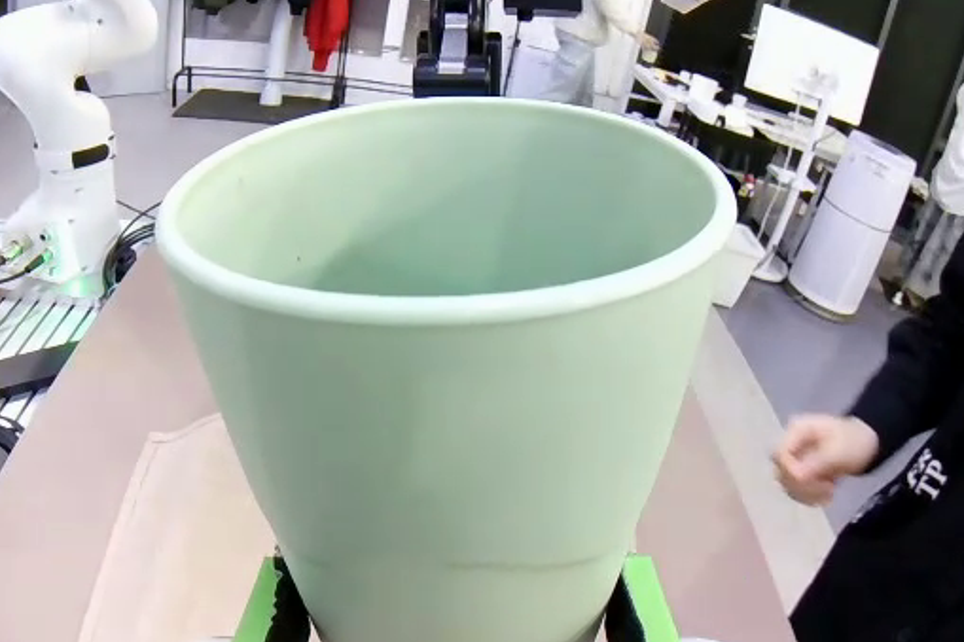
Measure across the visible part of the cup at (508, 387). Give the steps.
Real span ≈ 9.5 cm
Edges: (397, 100), (598, 618)
Span in pixels = sqrt((598 - 397)^2 + (618 - 100)^2) = 556 px
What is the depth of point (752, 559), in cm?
48.9
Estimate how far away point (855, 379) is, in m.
2.451
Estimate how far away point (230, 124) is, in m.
3.532
